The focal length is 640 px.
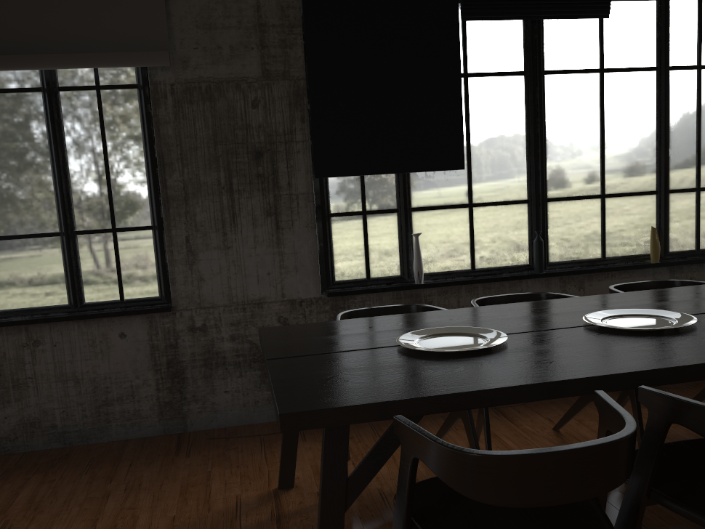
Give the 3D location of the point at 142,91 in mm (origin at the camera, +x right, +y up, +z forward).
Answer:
(-1542, 1263, 4755)

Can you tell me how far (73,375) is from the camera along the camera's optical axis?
188 inches

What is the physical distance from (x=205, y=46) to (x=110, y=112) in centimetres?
85

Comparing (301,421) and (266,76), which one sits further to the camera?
(266,76)

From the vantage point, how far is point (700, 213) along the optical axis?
5.72m

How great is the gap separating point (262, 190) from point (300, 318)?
40.6 inches

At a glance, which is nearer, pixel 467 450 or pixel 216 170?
pixel 467 450

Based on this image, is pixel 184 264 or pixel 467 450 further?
pixel 184 264

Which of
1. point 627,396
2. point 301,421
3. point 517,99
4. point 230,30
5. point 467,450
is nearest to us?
point 467,450

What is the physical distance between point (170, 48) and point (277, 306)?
204cm

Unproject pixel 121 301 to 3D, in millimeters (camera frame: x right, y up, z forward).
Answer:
(-1754, -280, 4874)

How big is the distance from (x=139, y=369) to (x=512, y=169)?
3375 millimetres

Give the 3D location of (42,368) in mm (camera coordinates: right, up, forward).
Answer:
(-2292, -766, 4718)

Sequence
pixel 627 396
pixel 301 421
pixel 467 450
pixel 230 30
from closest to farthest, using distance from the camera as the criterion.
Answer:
pixel 467 450 < pixel 301 421 < pixel 627 396 < pixel 230 30

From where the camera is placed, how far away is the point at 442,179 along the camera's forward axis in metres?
5.27

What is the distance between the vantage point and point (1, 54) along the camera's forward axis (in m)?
4.44

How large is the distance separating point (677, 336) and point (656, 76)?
3.42m

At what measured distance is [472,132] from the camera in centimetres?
528

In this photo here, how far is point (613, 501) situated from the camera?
3.47 metres

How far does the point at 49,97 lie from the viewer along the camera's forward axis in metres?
4.63

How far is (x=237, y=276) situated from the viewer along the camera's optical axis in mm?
4925

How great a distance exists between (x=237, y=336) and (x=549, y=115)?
3.12 meters

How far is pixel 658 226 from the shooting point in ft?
18.6
